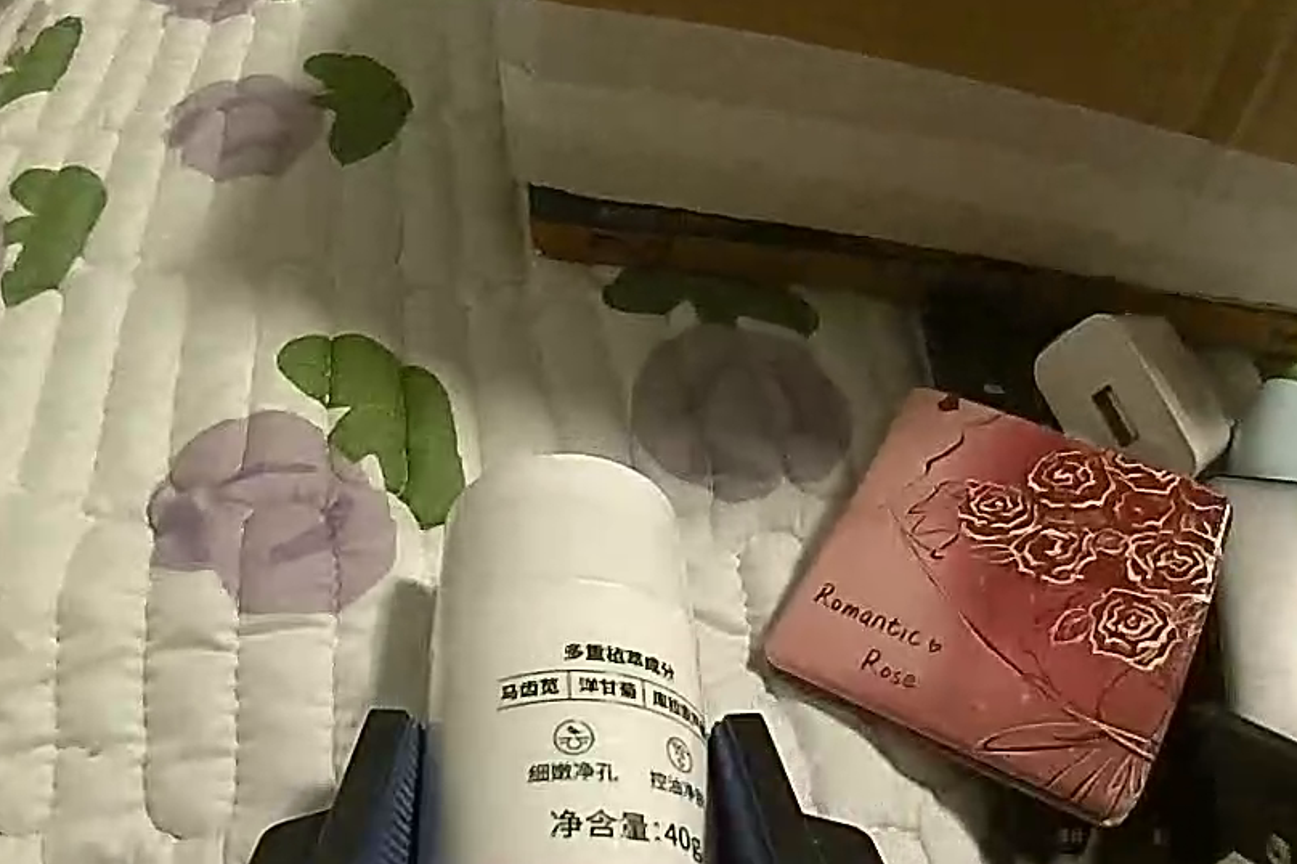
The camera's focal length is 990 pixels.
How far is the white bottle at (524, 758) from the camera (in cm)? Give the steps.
Physical span: about 3.2 cm
Edges: (426, 758), (708, 758)
Span in pixels = 708 - 426 = 282 px
Distance = focal length * physical span / span in pixels = 990 * 3.2 / 282 = 11.2 cm
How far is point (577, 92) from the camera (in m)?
0.18
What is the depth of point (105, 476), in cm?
16.0
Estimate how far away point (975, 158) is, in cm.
17.2
